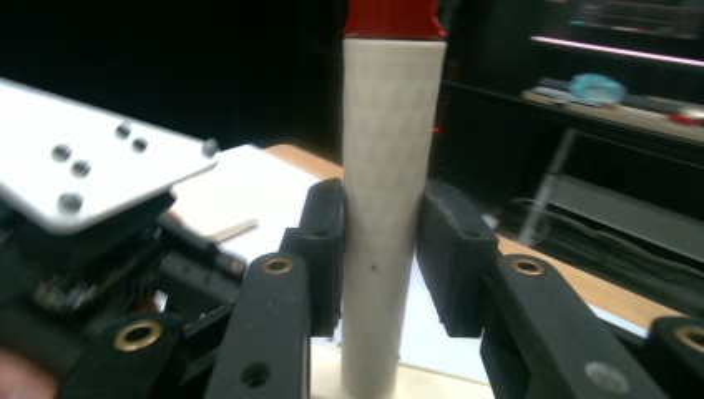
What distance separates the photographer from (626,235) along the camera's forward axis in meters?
1.65

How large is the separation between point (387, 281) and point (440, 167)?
2.02 meters

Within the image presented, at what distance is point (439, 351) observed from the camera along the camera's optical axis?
1.104 ft

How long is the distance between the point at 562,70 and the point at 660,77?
32.2 cm

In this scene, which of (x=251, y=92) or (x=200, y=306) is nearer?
(x=200, y=306)

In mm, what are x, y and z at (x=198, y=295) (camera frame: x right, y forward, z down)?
(-69, 162, 43)

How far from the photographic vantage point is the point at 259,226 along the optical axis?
0.48 metres

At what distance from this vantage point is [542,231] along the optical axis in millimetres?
1623

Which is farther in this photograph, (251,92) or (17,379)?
(251,92)

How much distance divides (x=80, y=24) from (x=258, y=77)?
0.55 metres

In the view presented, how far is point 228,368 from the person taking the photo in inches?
1.94

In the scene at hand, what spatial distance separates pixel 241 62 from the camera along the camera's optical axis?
1.26m

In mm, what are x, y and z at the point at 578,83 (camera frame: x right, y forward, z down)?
(741, 1168, -375)

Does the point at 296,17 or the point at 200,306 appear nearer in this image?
the point at 200,306

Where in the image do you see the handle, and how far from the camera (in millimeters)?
(386, 192), 90 millimeters

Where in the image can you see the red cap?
(391, 17)

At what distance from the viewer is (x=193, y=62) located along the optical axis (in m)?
1.14

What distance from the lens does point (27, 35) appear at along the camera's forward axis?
2.725 ft

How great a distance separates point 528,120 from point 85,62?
1.62 metres
